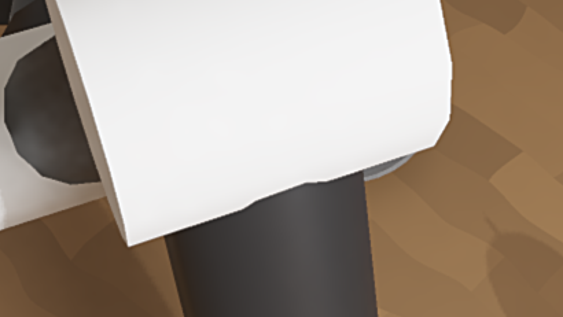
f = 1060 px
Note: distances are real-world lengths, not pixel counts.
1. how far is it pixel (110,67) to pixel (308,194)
Somewhere around 7.4 cm.
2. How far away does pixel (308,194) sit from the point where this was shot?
Roughly 30.2 cm from the viewpoint.
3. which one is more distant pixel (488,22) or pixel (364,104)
Pixel (488,22) is further away.
